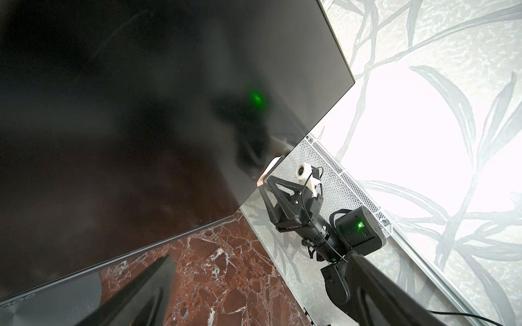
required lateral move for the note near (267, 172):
Right.
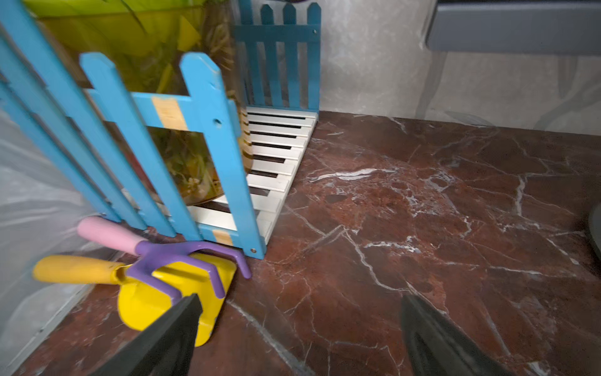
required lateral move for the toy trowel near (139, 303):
Left.
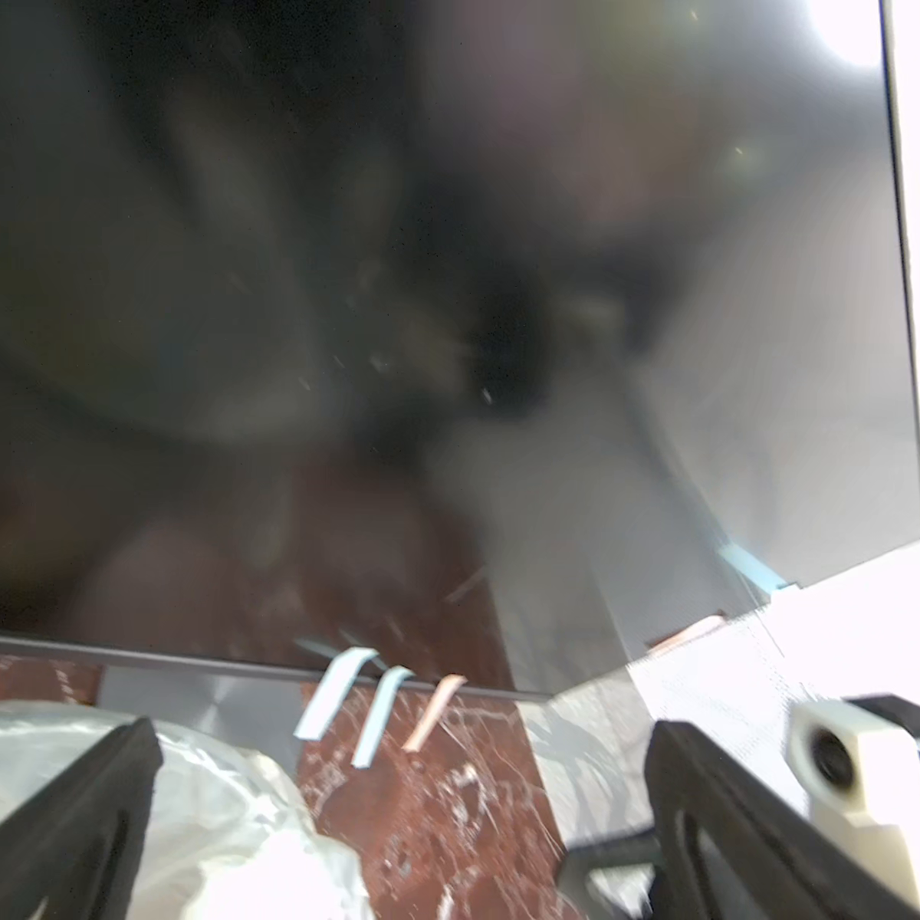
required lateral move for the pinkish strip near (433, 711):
Right.
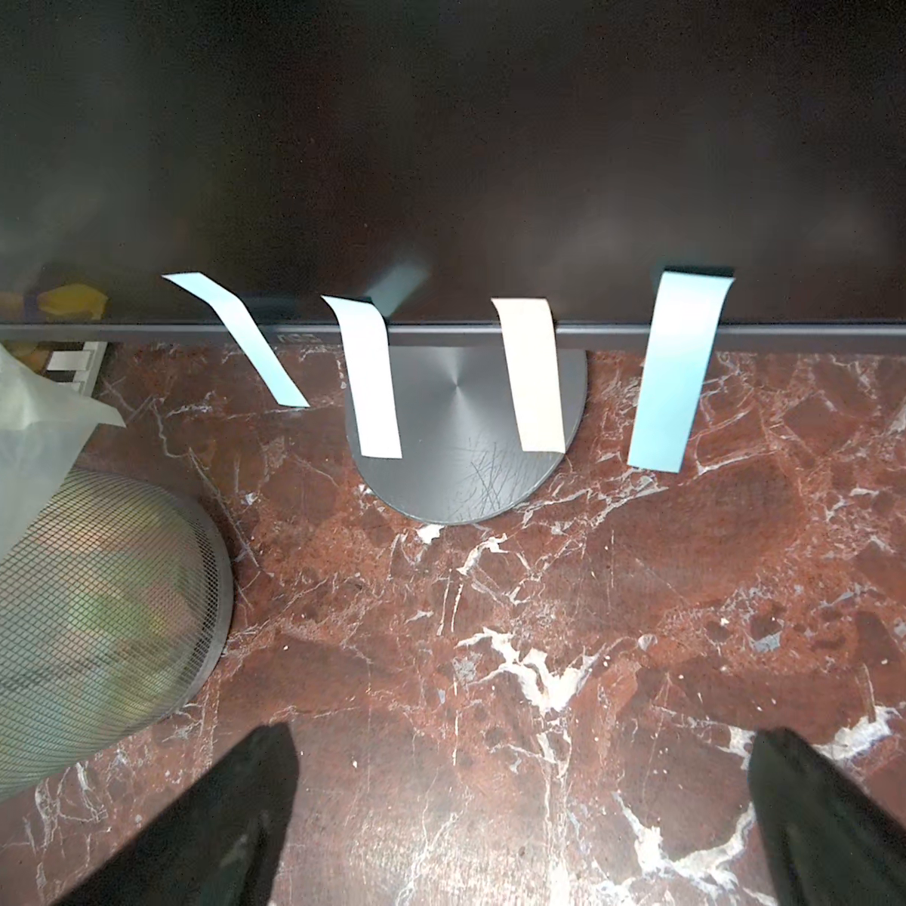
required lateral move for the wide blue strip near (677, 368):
Right.
